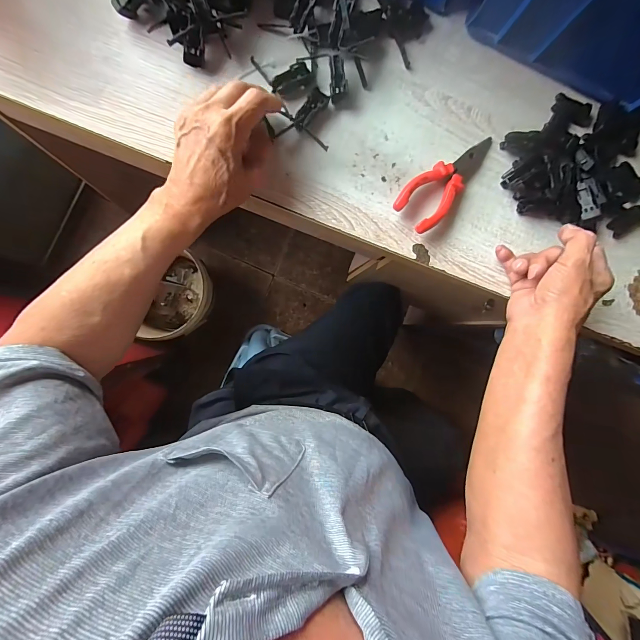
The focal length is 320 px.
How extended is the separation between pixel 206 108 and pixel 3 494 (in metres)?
0.314

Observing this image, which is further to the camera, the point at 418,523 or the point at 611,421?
the point at 611,421

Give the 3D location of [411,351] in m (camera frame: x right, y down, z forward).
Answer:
(0.315, 0.108, 1.113)

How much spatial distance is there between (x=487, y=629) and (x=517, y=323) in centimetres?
25.5

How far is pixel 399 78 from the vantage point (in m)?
0.379

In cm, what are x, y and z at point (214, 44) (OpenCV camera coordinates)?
(-11.5, -29.9, 35.1)

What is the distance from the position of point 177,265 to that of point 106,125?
27.01 inches

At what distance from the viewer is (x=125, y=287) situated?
311 millimetres

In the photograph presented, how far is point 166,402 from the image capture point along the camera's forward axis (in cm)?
104.4

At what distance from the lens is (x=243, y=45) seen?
0.360m

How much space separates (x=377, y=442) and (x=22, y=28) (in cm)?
60.7

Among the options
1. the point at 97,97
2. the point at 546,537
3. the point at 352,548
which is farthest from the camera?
the point at 97,97

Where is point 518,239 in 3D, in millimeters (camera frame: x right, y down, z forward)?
(244, -100, 398)

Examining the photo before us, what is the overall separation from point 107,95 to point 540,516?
0.584 m

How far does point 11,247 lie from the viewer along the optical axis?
3.289 ft

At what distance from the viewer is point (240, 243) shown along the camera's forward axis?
43.17 inches

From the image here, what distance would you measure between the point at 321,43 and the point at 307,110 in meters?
0.071

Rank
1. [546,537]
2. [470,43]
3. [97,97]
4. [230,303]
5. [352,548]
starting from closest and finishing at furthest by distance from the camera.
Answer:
1. [352,548]
2. [546,537]
3. [97,97]
4. [470,43]
5. [230,303]

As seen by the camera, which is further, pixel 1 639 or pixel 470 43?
pixel 470 43

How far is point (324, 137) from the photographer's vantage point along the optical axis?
36.9 cm

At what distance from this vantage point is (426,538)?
325 millimetres

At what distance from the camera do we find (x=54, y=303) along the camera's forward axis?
11.42 inches

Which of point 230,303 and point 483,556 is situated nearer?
point 483,556
